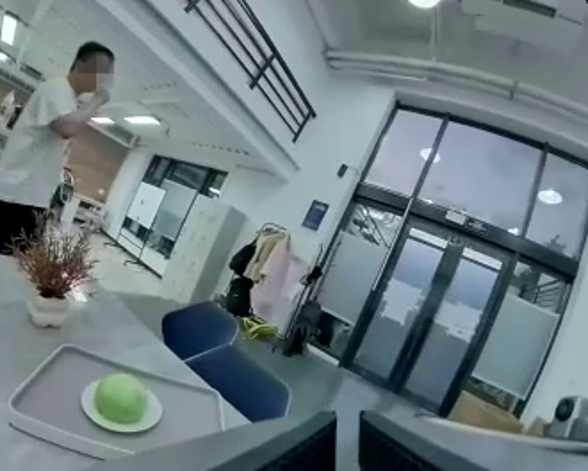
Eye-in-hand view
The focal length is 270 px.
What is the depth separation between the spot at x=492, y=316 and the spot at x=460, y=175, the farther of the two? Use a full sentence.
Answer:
With the spot at x=492, y=316 set to zero depth, the spot at x=460, y=175 sits at 0.80 m.
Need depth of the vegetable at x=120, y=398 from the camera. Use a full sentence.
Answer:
Seen from the camera, the vegetable at x=120, y=398 lies at a depth of 0.39 m.
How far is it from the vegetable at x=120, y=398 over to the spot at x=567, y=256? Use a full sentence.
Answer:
The real-world distance between the vegetable at x=120, y=398 and the spot at x=567, y=256 is approximately 4.63 m.
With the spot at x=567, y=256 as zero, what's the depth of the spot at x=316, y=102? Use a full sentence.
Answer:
The front-to-back separation from the spot at x=567, y=256 back to the spot at x=316, y=102 is 2.27 m.
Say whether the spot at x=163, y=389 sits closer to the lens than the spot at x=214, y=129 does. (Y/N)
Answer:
Y
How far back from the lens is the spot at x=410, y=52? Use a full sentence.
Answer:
The estimated depth of the spot at x=410, y=52 from the camera is 4.02 m.
